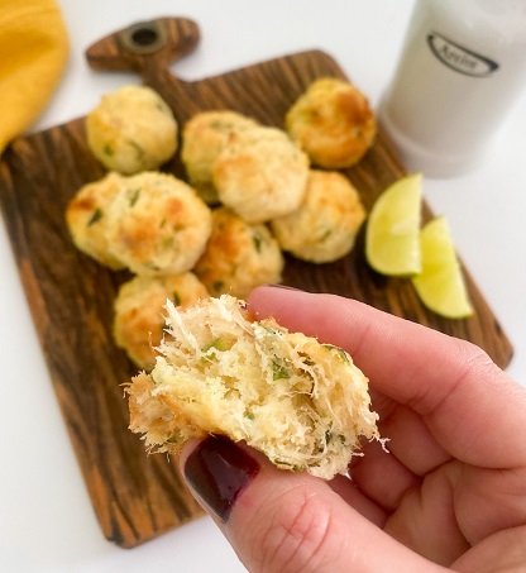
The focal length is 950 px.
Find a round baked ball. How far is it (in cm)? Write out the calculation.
Location: (253, 391)
Endpoints: (137, 376), (374, 421)
Size in the image = √((374 - 137)² + (421 - 376)²) = 241 px
Actual size ≈ 4.3 cm
Distance from the camera = focal length · actual size / size in the image = 950 · 4.3 / 241 = 17.0 cm
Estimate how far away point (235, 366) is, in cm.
16.8
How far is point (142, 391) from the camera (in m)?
0.17
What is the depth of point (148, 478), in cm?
23.7
